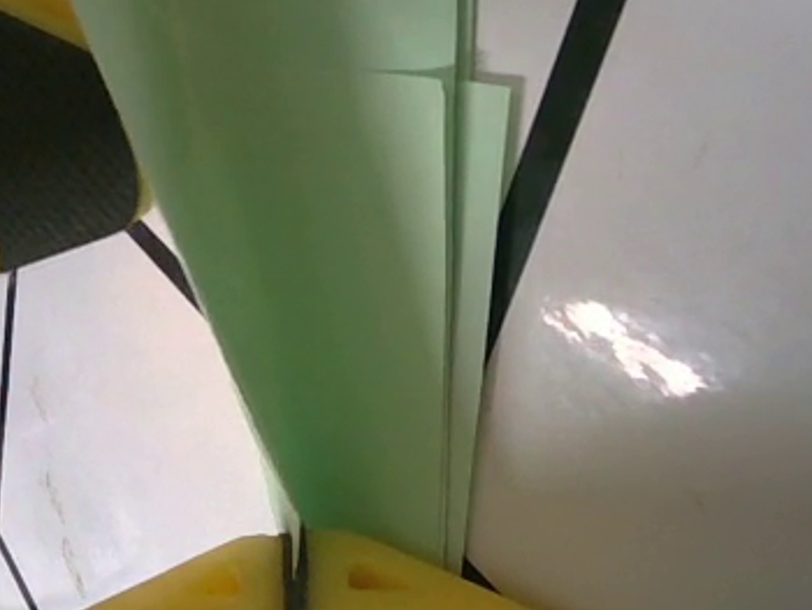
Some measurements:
sideways offset of the paper located at <279, 147> from fingertips (millimeters) = left: 2
tool-frame up/down offset to the paper located at <279, 147> (millimeters) = up: 42
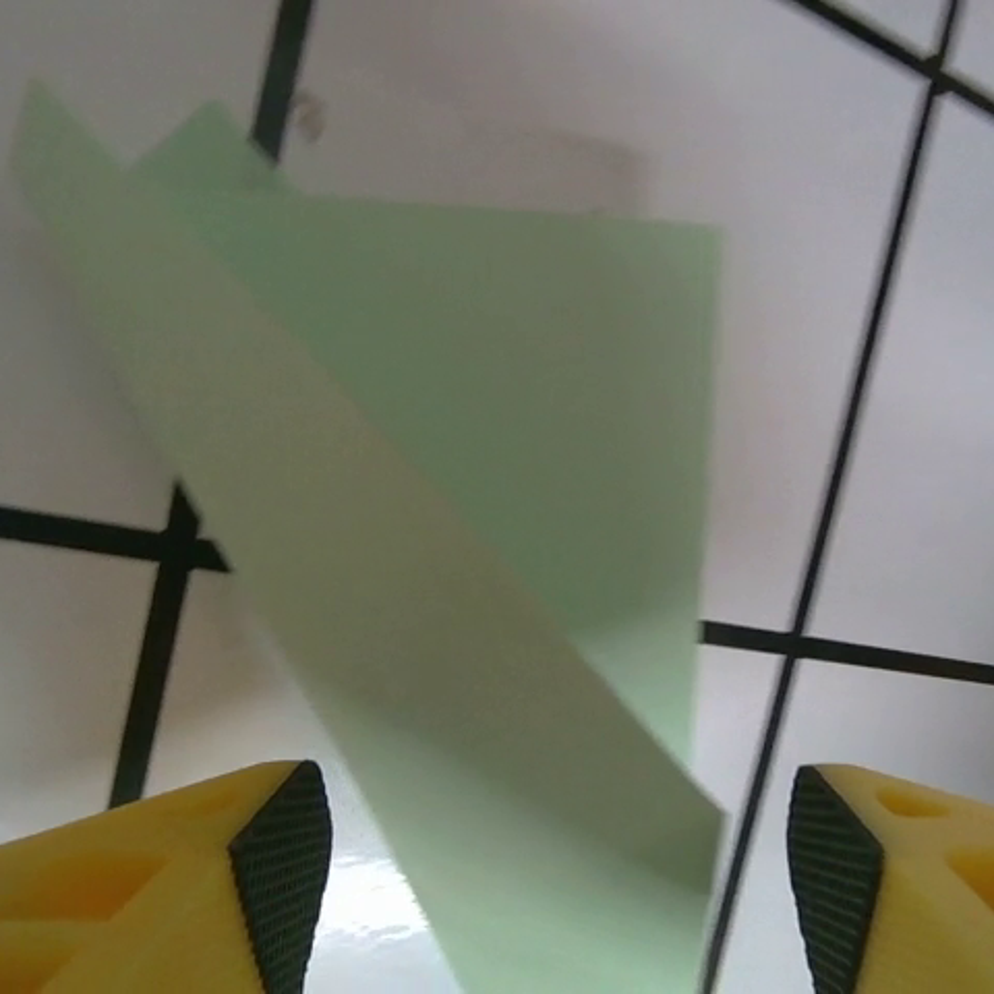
sideways offset of the paper plane located at <487, 475> from fingertips (millimeters) = left: 10
tool-frame up/down offset to the paper plane located at <487, 475> (millimeters) = up: 26
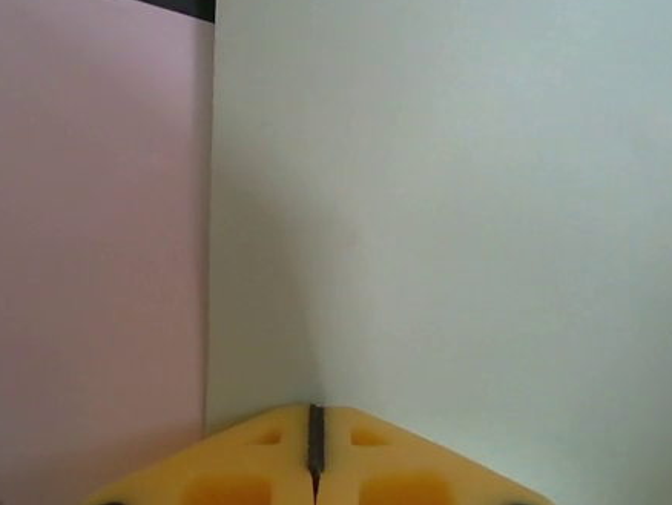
sideways offset of the paper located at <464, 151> from fingertips (millimeters) = right: 24
tool-frame up/down offset to the paper (millimeters) = up: 38
